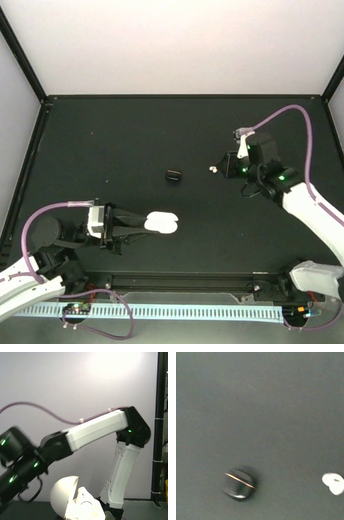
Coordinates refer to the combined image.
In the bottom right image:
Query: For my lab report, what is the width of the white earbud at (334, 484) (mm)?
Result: 22 mm
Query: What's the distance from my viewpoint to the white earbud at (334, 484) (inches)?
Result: 10.6 in
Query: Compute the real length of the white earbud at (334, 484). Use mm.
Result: 32 mm
